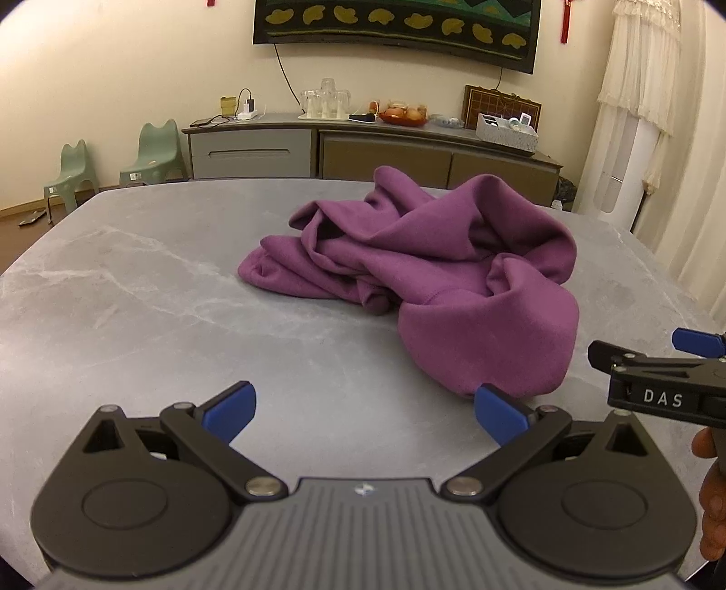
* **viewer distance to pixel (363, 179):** 153.1 centimeters
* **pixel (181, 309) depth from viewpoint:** 32.5 centimeters
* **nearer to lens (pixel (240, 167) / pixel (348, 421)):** pixel (348, 421)
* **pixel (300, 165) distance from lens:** 151.2 centimeters
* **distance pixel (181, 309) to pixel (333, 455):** 22.9 centimeters
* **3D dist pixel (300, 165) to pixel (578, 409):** 156.9 centimeters
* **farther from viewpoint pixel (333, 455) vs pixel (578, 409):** pixel (578, 409)
